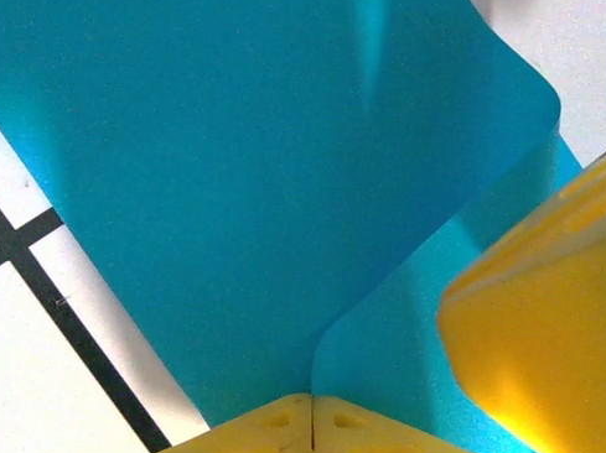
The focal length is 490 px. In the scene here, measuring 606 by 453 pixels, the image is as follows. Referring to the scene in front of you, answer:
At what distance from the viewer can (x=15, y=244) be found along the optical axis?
90mm

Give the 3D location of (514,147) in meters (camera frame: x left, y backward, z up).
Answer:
(-0.046, -0.108, 0.017)

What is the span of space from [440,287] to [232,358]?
0.043m

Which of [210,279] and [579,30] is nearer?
[210,279]

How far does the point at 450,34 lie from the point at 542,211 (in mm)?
55

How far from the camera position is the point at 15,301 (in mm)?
89

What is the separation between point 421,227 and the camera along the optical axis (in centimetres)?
10.2

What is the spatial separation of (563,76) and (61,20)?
0.354 feet

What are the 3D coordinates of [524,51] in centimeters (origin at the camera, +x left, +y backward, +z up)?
(-5.0, -11.2, 4.0)

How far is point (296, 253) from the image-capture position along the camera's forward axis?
98 millimetres

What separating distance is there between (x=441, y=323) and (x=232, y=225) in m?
0.045

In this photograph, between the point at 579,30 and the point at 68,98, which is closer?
the point at 68,98

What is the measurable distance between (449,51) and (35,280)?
0.097 m

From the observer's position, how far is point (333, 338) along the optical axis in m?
0.095

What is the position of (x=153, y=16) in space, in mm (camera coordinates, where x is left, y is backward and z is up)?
(30, -98, 42)

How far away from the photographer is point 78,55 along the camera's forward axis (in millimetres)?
95

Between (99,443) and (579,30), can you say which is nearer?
(99,443)

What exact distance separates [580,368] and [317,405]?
0.156 ft

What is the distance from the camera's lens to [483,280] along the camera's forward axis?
2.42 inches

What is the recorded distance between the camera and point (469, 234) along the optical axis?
0.334 feet

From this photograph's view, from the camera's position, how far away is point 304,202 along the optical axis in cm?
9.9
